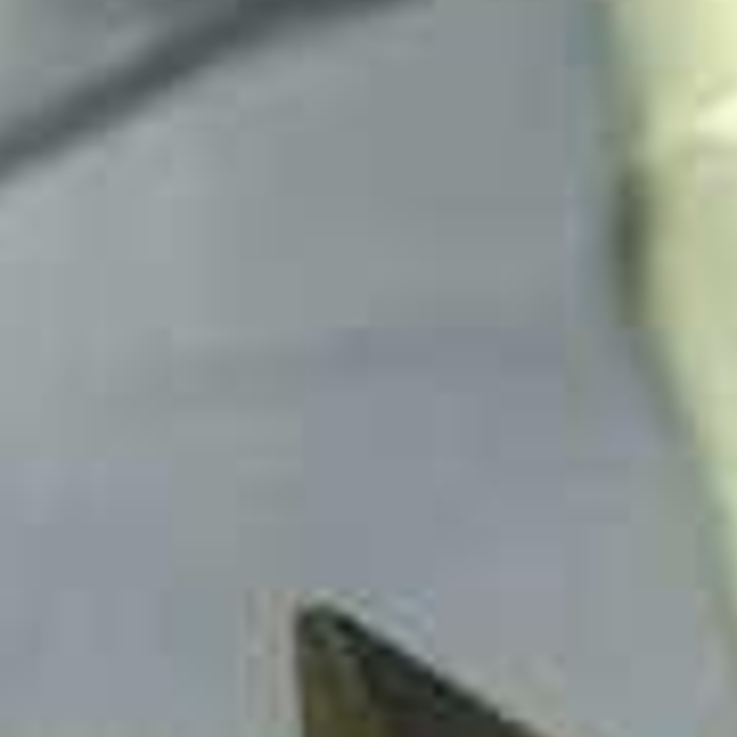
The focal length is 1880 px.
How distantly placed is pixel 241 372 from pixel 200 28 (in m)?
0.056

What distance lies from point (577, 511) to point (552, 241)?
3.7 cm

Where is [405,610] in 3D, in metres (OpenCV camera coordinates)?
(0.005, 0.036, 0.290)

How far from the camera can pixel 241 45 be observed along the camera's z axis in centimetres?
29.2

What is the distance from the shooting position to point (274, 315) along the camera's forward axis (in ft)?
0.974

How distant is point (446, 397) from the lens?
278mm

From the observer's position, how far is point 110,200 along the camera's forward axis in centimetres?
31.6

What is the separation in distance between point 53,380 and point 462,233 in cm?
9.7

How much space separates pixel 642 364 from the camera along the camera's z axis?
0.257m

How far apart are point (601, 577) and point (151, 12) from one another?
0.377 feet

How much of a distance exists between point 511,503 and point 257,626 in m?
0.058

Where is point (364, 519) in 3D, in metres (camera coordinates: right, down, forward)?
(-0.001, 0.023, 0.292)

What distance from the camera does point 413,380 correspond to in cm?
28.1

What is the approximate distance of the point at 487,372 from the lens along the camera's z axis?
0.895ft

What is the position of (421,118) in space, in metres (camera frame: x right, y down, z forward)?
(0.007, -0.036, 0.272)

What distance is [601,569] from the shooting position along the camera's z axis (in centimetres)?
26.7

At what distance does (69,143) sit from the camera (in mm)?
321

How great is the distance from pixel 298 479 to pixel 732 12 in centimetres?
10.1
